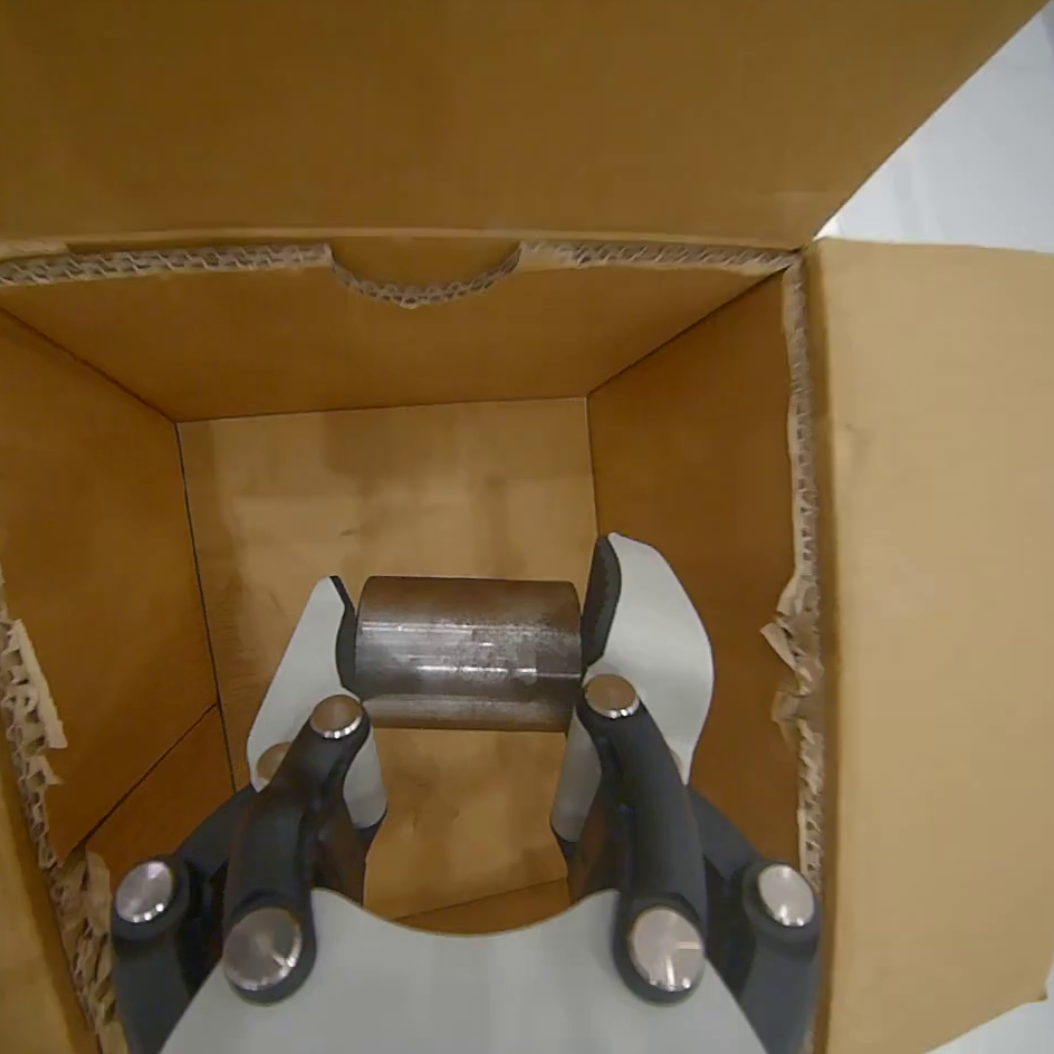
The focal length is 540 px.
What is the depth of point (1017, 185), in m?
1.172
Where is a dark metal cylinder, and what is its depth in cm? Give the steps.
Position in the image: (467, 659)
Opposite edges: (462, 730), (466, 577)
Size in the image = sqrt((466 - 462)^2 + (730 - 577)^2) = 153 px
Real size: about 3.2 cm
Depth = focal length * real size / size in the image = 540 * 3.2 / 153 = 11.3 cm
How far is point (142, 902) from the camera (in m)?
0.067
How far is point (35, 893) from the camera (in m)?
0.128
